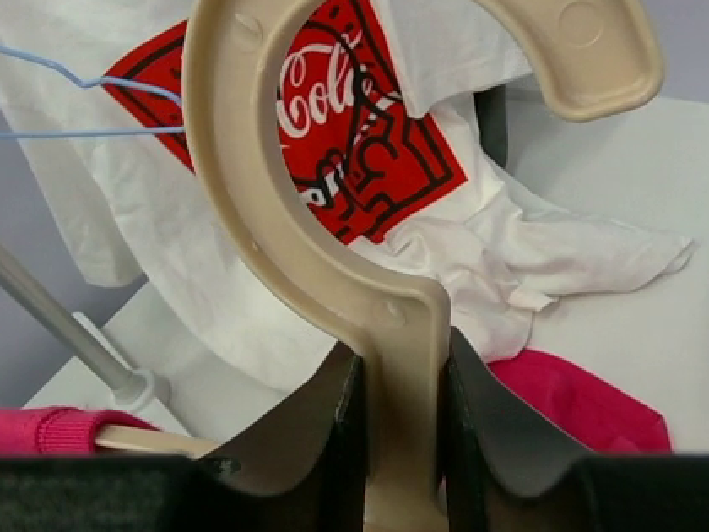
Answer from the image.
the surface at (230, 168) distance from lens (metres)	0.12
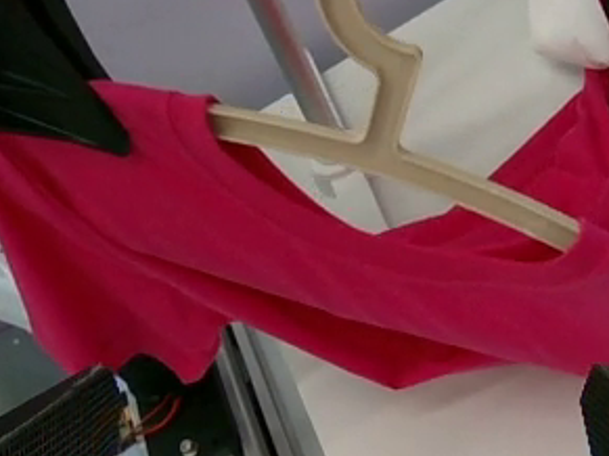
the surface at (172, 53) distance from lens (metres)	0.84
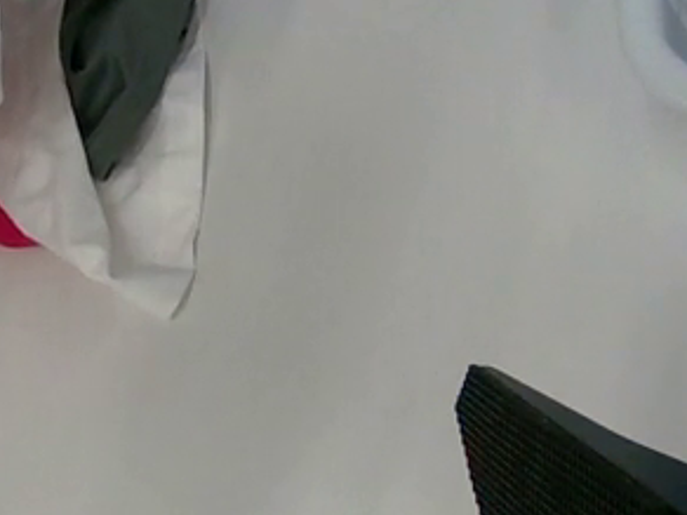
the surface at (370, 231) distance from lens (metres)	0.45
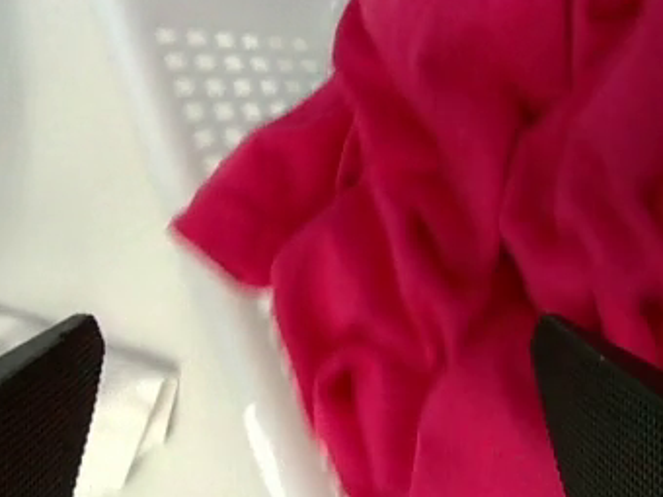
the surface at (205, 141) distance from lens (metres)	0.26
